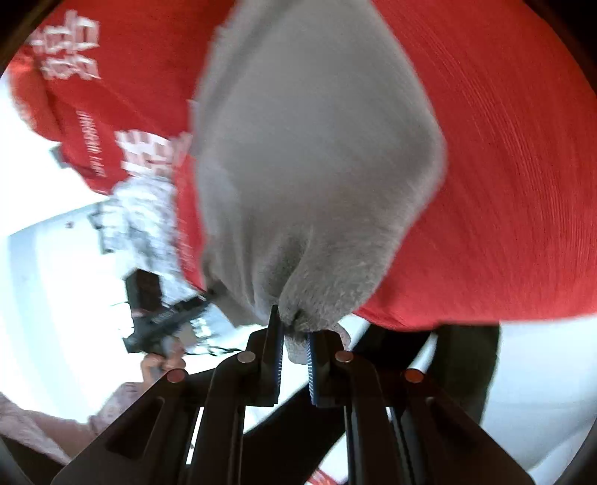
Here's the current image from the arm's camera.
Question: In this photo, does the point at (344, 175) lie less than 2.5 inches from the point the shot was taken from? Answer in JSON.
Answer: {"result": false}

Question: the depth at the point at (251, 147)? Answer in inches. Roughly is fine. Answer in JSON.
Answer: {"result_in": 8}

Question: What is the depth value of the point at (283, 98)? Answer in inches. Roughly is fine. Answer in JSON.
Answer: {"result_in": 6}

Question: From the camera, how far is the point at (439, 144)? Answer in inches. Roughly is fine. Answer in JSON.
Answer: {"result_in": 4}

Question: Give me the depth of the point at (170, 152). Answer in inches. Roughly is fine. Answer in JSON.
Answer: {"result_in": 29}

Question: I'd like the distance from the camera to the point at (390, 128). Answer in inches. Roughly is fine. Answer in JSON.
Answer: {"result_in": 4}

Question: How far does the camera sit from the point at (366, 106)? Answer in inches. Roughly is fine. Answer in JSON.
Answer: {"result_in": 4}

